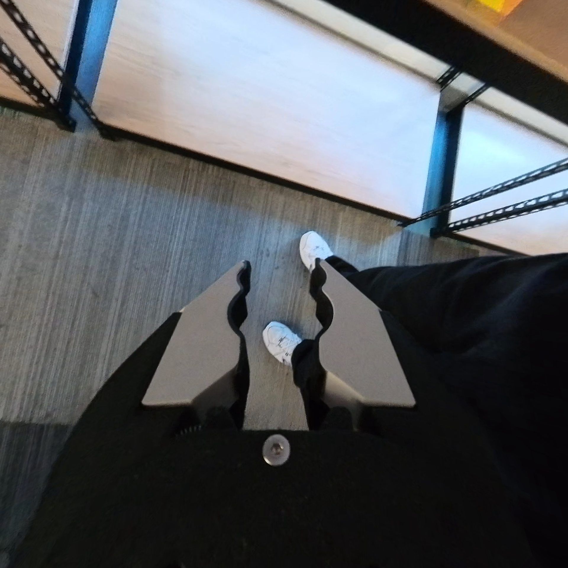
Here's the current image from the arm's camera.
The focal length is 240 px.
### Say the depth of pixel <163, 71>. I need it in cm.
Close to 76.1 cm.

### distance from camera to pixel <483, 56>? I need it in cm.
About 37.1 cm from the camera.

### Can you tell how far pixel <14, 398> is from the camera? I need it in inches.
28.7 in.

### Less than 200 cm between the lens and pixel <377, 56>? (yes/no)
yes

